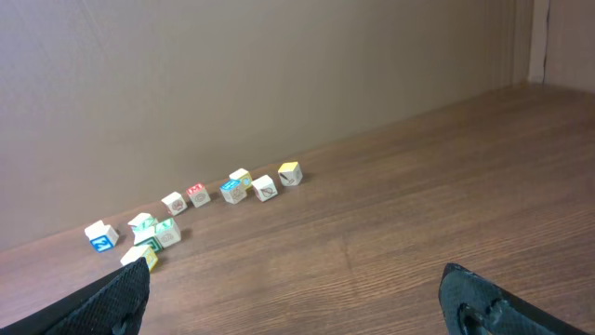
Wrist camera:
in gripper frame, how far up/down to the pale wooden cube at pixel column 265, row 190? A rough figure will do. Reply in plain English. The up/down move of the end effector in its own frame that lines it up with the pale wooden cube at pixel column 265, row 190 is 17 centimeters down.
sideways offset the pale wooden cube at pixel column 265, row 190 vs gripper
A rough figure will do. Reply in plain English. The off-center distance of the pale wooden cube at pixel column 265, row 190 from the gripper centerline is 5 centimeters left.
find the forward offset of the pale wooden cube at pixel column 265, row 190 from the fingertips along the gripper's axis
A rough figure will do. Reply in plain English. The approach depth from the fingertips to the pale wooden cube at pixel column 265, row 190 is about 37 centimeters.
